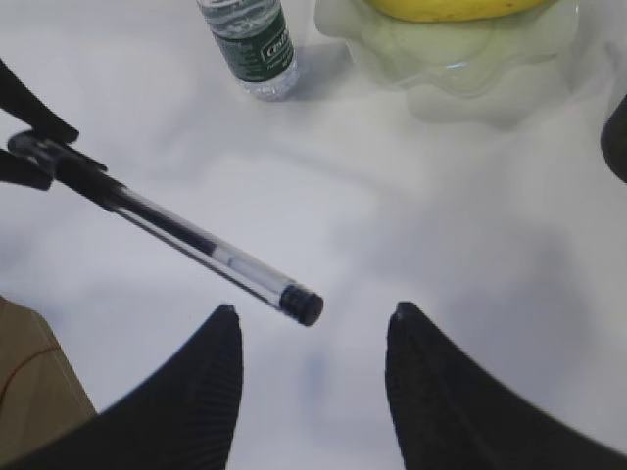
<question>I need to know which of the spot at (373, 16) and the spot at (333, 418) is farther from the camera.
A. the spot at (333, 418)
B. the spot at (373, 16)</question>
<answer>B</answer>
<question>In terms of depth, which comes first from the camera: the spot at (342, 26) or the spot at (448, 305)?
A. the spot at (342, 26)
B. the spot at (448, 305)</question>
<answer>B</answer>
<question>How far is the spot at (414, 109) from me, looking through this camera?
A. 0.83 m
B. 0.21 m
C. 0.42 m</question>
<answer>C</answer>
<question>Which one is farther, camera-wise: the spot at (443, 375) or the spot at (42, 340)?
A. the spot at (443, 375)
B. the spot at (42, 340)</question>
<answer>B</answer>
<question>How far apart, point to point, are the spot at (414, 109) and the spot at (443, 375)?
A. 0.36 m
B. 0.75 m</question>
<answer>A</answer>
